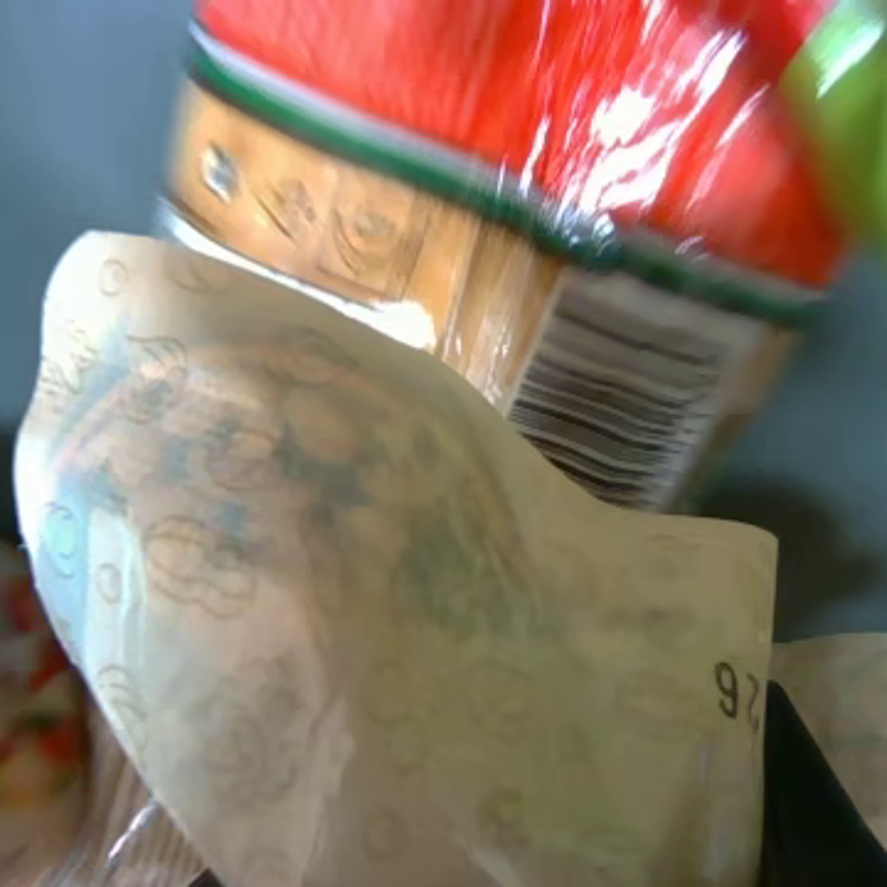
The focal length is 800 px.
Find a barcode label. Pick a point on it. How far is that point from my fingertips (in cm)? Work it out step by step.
Where the fingertips would meet: at (536, 728), depth ≈ 9.5 cm
Barcode label: at (644, 353), depth ≈ 9.7 cm
Forward = object depth − fingertip depth = 9.7 − 9.5 = 0.2 cm
Right of the fingertips ≈ 1.3 cm
Down from the fingertips ≈ -4.5 cm
Straight-line distance = √(forward² + right² + down²) = √(0.2² + 1.3² + (-4.5)²) = 4.7 cm
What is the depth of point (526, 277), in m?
0.094
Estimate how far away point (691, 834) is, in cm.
6.3
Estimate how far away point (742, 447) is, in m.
0.134
